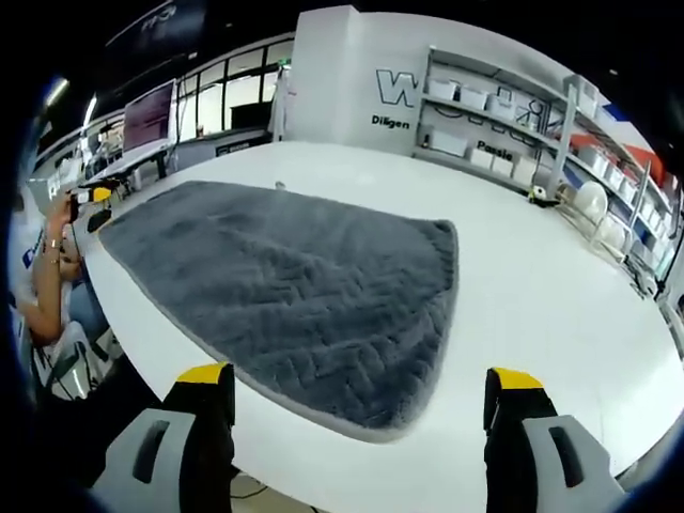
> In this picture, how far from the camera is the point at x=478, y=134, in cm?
Around 200.0 centimetres.
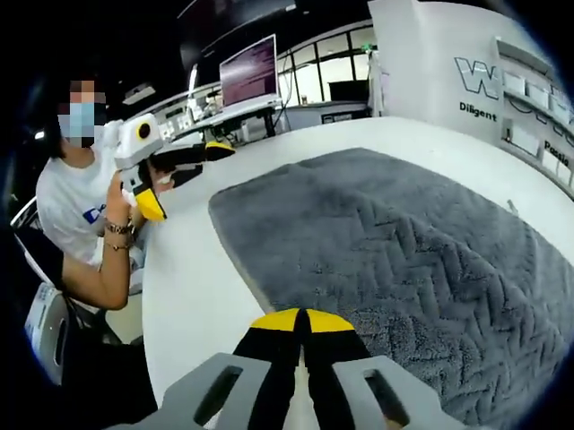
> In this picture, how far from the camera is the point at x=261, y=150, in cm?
Around 48.3 centimetres.
